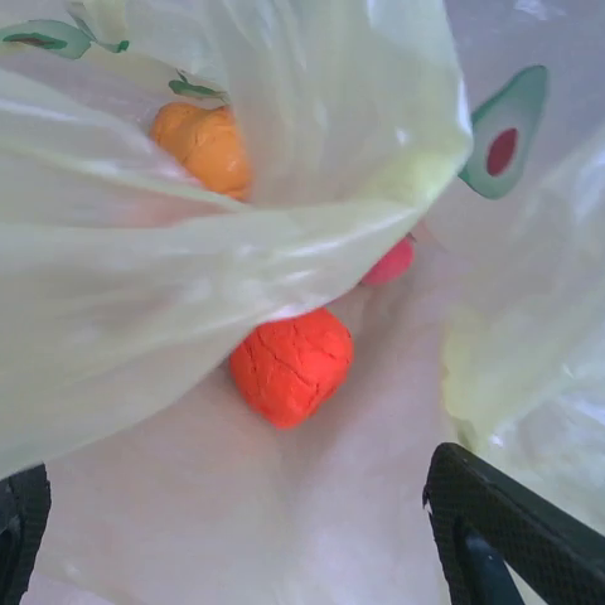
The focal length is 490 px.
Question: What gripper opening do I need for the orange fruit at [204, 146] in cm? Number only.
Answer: 3.6

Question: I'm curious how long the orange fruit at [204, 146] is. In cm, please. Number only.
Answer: 6.3

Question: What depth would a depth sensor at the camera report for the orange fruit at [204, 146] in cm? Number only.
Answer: 25.2

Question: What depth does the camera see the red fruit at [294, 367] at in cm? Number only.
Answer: 22.2

